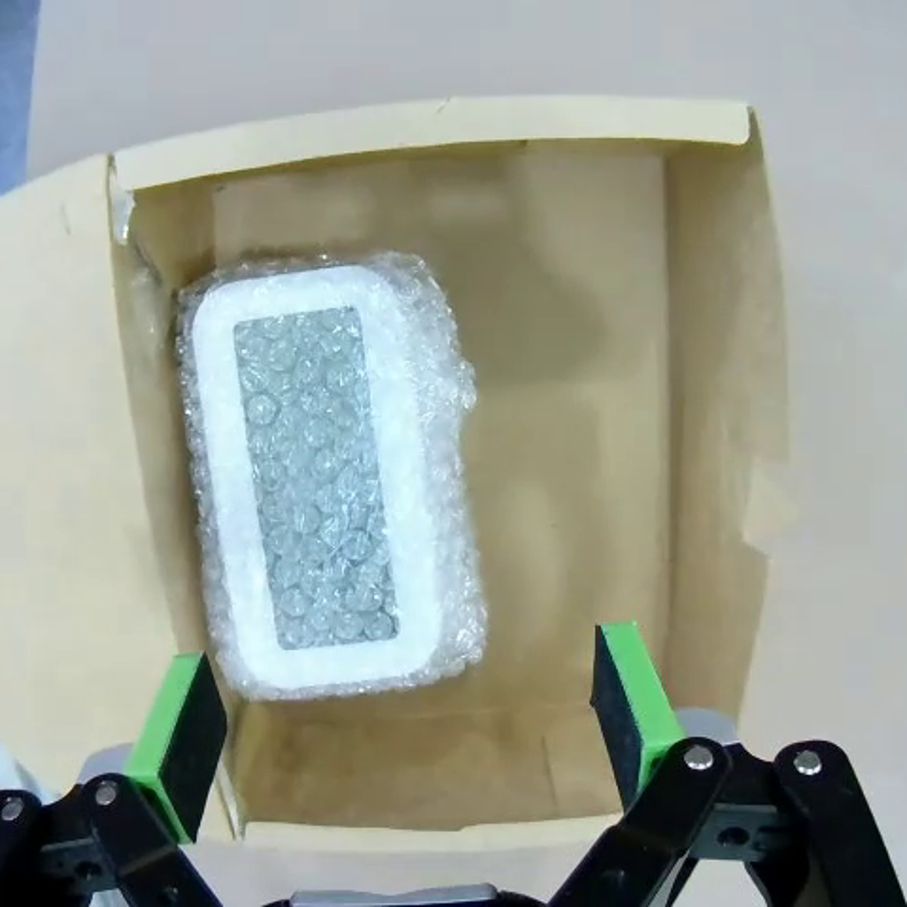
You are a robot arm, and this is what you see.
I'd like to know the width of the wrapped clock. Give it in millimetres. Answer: Around 85 mm across.
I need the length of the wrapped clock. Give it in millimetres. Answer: It measures roughly 143 mm.
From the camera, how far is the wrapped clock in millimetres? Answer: 215 mm or so.
